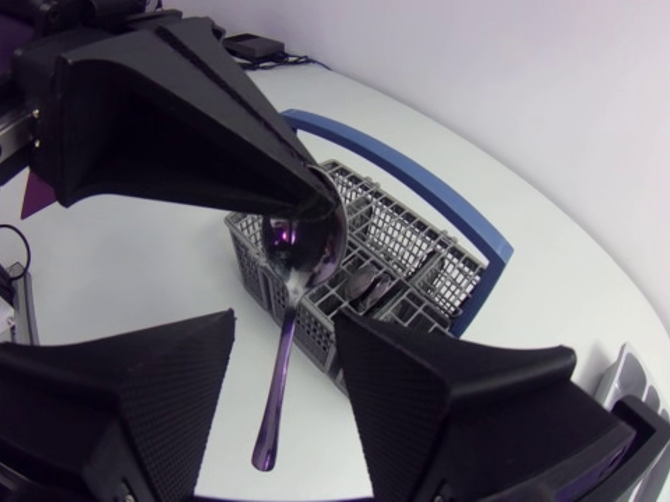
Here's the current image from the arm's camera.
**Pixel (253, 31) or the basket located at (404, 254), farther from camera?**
Pixel (253, 31)

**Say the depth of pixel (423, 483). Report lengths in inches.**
Approx. 2.2 in

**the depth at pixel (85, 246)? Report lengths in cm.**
Approx. 38.0 cm

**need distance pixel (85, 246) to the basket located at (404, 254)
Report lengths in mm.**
Approx. 454 mm

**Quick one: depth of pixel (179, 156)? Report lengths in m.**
Approx. 0.083 m

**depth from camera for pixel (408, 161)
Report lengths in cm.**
Approx. 19.5 cm

